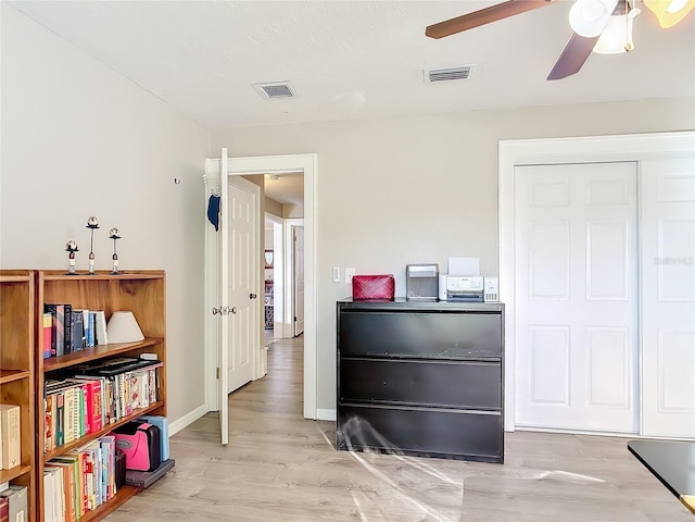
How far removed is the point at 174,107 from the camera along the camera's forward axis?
3.15 metres

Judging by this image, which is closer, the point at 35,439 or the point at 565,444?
the point at 35,439

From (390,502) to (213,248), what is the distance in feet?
7.93

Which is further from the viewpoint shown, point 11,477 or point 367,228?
point 367,228

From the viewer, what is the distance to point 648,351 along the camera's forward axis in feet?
10.0

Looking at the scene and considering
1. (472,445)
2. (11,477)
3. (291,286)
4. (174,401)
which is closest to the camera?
(11,477)

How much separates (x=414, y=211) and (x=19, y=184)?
2.50m

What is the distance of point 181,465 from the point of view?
262cm

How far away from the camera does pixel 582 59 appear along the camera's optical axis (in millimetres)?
1806

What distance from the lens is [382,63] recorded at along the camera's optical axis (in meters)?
2.51

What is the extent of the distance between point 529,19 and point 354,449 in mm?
2737

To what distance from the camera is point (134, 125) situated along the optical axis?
2.75 metres

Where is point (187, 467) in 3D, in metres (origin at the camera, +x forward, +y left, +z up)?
(2.61, 1.01, -1.29)

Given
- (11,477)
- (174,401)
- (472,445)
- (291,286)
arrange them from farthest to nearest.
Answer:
(291,286)
(174,401)
(472,445)
(11,477)

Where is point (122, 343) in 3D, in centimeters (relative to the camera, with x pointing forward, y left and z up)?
(236, 128, -47)

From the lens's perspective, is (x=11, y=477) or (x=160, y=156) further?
(x=160, y=156)

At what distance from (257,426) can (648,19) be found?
353 centimetres

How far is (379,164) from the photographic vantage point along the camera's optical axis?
3381 millimetres

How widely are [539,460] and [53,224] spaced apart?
10.4 ft

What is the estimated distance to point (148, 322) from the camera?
2590 mm

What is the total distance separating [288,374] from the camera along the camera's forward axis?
486 centimetres

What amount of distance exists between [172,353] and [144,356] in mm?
622

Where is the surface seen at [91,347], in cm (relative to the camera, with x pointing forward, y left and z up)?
(221, 136, -46)
